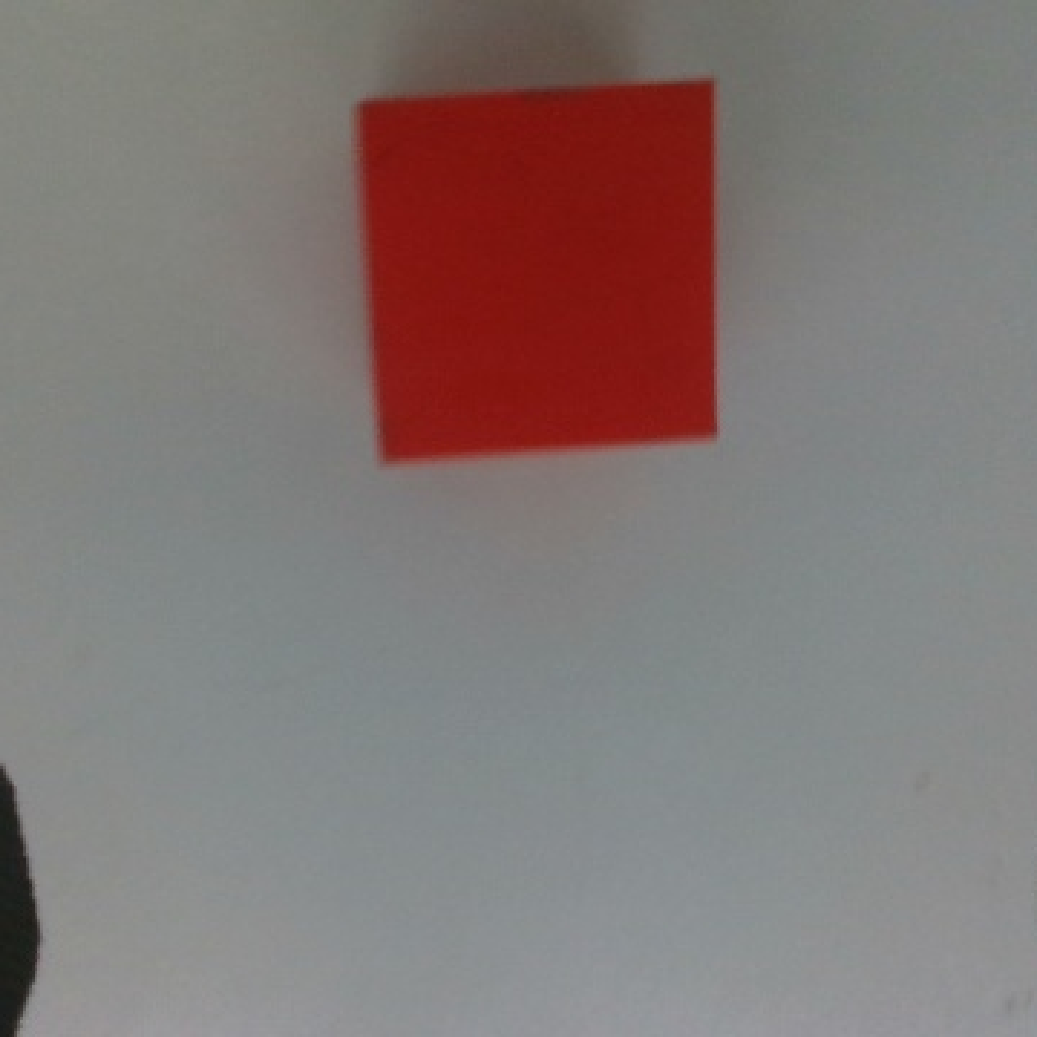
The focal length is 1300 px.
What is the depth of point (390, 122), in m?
0.17
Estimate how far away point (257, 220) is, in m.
0.23
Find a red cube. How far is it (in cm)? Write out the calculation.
Location: (537, 266)
Edges: (534, 91), (554, 451)
Size in pixels = sqrt((554 - 534)^2 + (451 - 91)^2) = 361 px
Actual size: about 4.9 cm
Distance from the camera = focal length * actual size / size in pixels = 1300 * 4.9 / 361 = 17.6 cm
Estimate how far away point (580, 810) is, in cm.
25.2
